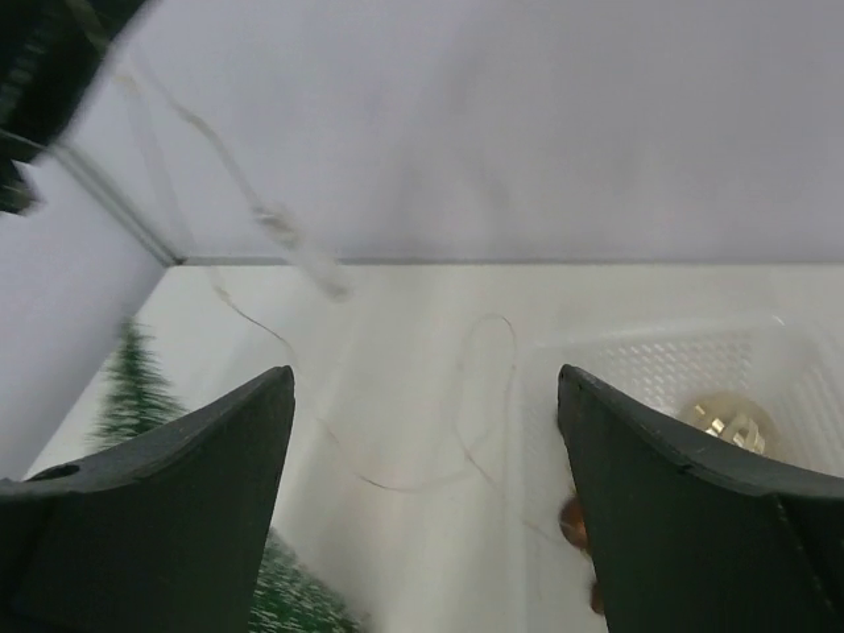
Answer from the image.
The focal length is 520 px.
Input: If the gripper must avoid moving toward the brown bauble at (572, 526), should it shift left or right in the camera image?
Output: left
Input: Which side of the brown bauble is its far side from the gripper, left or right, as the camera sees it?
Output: right
